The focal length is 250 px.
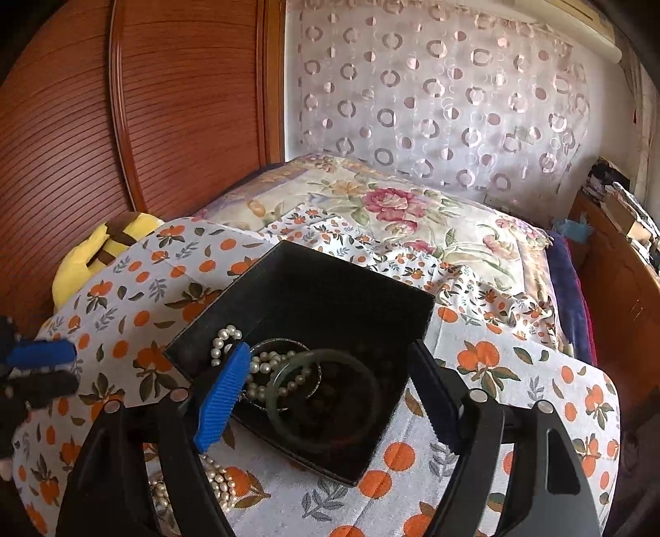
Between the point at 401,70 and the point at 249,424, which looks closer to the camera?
the point at 249,424

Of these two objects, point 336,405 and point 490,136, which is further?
point 490,136

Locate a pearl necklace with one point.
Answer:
[264,367]

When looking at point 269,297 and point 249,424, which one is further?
point 269,297

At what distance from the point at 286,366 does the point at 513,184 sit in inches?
79.08

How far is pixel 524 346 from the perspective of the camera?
186mm

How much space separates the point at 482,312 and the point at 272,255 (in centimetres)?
58.3

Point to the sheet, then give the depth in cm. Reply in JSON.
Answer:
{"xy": [494, 371], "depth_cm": 17.3}

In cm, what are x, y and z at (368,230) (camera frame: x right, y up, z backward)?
(13.4, 16.2, -83.6)

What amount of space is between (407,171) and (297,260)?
1.890 metres

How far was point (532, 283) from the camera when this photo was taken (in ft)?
2.143

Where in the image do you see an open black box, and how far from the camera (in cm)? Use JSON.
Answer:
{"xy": [330, 289], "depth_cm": 19.3}

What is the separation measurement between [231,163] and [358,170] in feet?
2.033

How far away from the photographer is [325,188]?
1039 millimetres

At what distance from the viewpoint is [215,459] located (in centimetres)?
12.4

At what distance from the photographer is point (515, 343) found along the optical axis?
0.189 meters

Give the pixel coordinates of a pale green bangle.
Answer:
(287,369)

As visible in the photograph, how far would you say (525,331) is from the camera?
0.496 m

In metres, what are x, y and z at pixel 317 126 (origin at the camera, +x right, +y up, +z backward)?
(-0.090, 1.262, -1.846)

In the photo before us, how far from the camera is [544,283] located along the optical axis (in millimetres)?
656

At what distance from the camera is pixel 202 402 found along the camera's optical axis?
0.223ft
